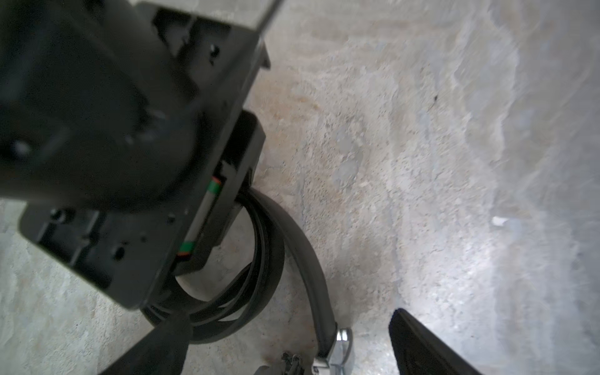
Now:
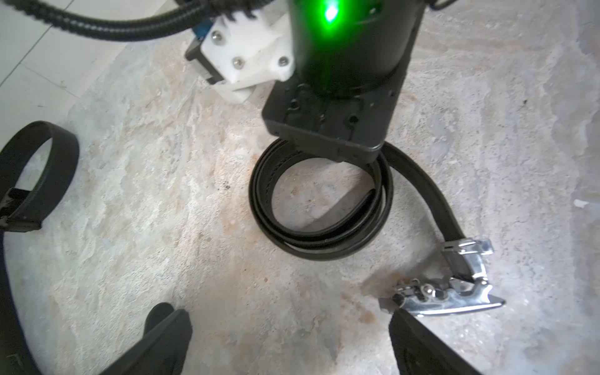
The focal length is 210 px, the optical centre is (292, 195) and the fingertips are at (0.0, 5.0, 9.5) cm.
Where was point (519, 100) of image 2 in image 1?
[429, 96]
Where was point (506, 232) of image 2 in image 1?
[424, 264]
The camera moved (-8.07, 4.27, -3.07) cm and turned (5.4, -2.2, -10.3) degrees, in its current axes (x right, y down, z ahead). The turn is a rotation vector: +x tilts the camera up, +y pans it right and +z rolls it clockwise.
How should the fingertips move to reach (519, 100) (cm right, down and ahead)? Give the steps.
In image 1: (429, 96)
Lens distortion: small
Corrected for the turn = (429, 96) rotated by (-5.4, 2.2, 10.3) degrees = (450, 143)
Disparity in x = 450 - 519 = -69 px
Pixels from centre = 450 - 292 = 158 px
Depth = (focal length * move right - pixels from centre * move ahead) / disparity = (210 * (-8.07) - 158 * (-3.07)) / (-69) = (-1694.7 - (-485.06)) / (-69) = -1209.64 / (-69) = 17.5 cm
Right of the camera ≈ 19.0 cm
Down from the camera ≈ -7.4 cm
Offset = (right, down, depth) - fingertips = (19.0, -7.4, 17.5) - (0.0, 5.0, 9.5) = (19.0, -12.4, 8.0) cm
Between the fingers? no
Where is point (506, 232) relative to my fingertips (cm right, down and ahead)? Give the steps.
In image 1: (424, 264)
Lens distortion: small
Corrected for the turn = (424, 264) rotated by (-5.4, 2.2, 10.3) degrees = (424, 314)
Disparity in x = 424 - 506 = -82 px
Pixels from centre = 424 - 292 = 132 px
Depth = (focal length * move right - pixels from centre * move ahead) / disparity = (210 * (-8.07) - 132 * (-3.07)) / (-82) = (-1694.7 - (-405.24)) / (-82) = -1289.46 / (-82) = 15.7 cm
Right of the camera ≈ 16.1 cm
Down from the camera ≈ 2.5 cm
Offset = (right, down, depth) - fingertips = (16.1, 2.5, 15.7) - (0.0, 5.0, 9.5) = (16.1, -2.5, 6.2) cm
Between the fingers? no
